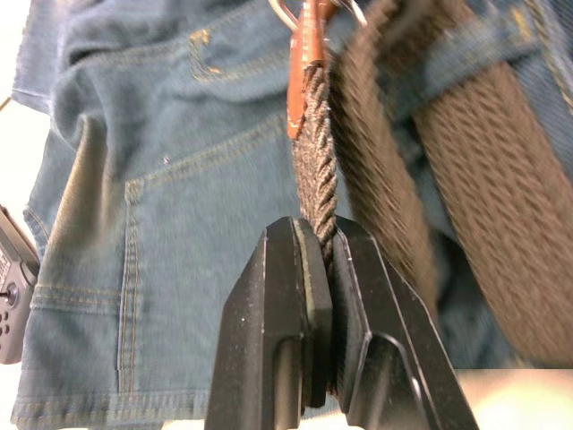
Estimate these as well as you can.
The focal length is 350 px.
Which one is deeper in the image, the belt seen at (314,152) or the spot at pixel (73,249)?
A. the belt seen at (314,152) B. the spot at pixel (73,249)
B. the spot at pixel (73,249)
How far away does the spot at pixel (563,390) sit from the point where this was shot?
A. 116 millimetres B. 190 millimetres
A. 116 millimetres
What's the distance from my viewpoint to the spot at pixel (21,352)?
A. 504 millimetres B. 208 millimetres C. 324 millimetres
C. 324 millimetres
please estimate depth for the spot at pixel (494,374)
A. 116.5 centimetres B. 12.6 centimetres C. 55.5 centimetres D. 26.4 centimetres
B. 12.6 centimetres
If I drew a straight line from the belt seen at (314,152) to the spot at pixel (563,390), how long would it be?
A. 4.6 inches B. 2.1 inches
A. 4.6 inches
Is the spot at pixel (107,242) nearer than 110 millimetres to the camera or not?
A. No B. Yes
A. No
